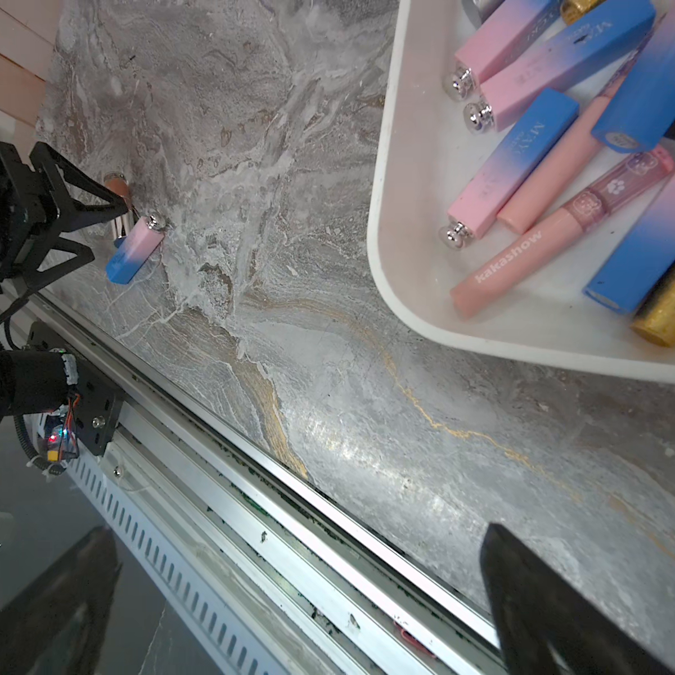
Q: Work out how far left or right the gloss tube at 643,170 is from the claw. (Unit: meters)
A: Right by 0.151 meters
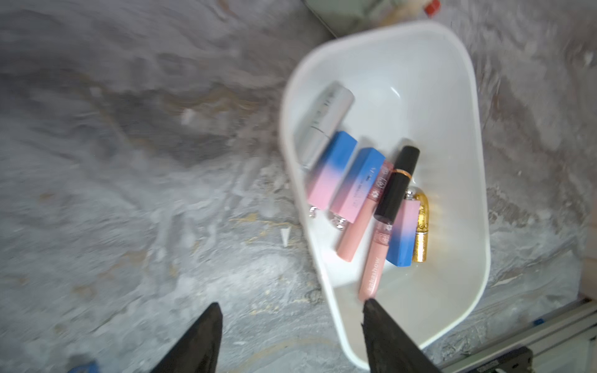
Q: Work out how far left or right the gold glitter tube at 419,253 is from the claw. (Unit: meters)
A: Right by 0.142 meters
